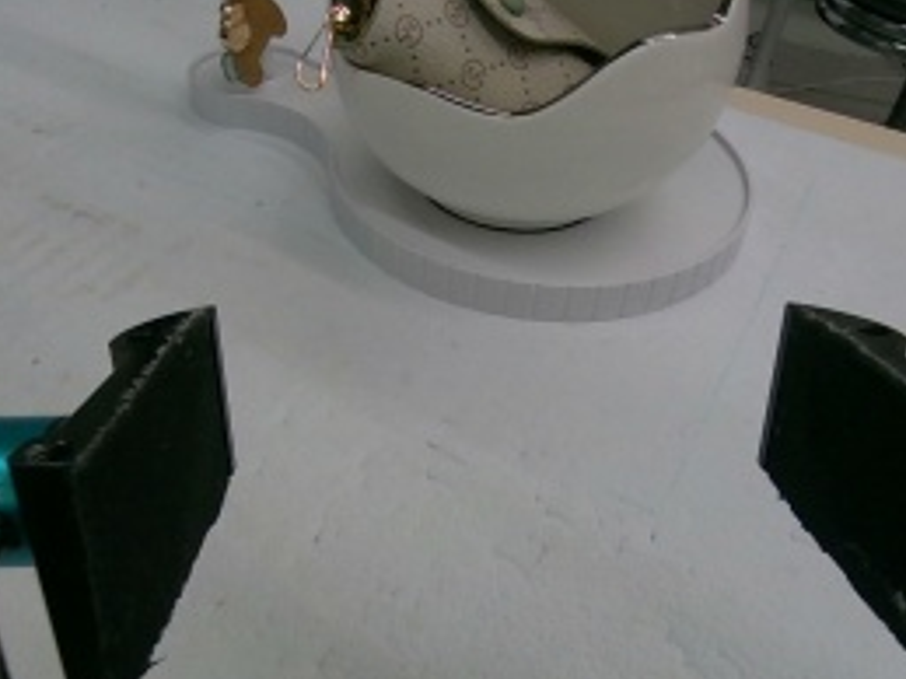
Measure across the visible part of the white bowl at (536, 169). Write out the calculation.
Physical span ≈ 11.3 cm
Edges: (395, 170), (747, 16)
Span in the image = √((747 - 395)² + (170 - 16)²) = 384 px
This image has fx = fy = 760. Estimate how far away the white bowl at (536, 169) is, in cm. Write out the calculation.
Depth = focal length · physical span / span in the image = 760 · 11.3 / 384 = 22.4 cm
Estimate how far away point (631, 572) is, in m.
0.192
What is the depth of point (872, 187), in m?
0.330
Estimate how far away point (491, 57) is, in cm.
23.8
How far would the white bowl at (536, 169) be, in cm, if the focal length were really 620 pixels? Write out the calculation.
Depth = focal length · physical span / span in the image = 620 · 11.3 / 384 = 18.2 cm
